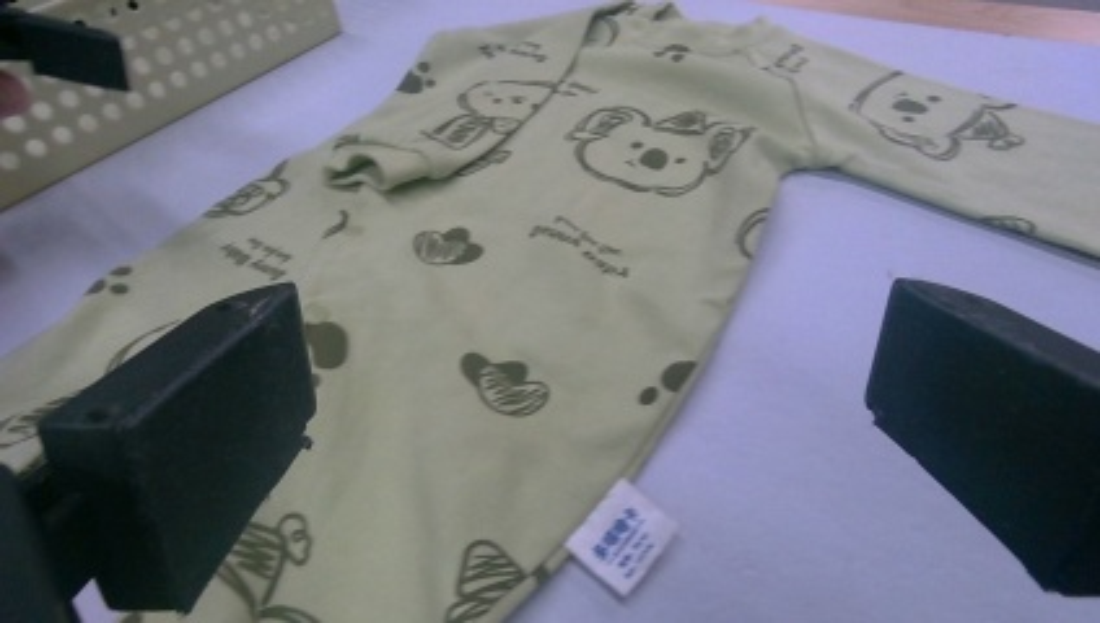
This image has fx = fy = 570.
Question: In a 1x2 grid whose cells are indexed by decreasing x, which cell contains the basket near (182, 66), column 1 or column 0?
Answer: Column 1

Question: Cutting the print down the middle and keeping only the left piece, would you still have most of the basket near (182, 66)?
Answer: Yes

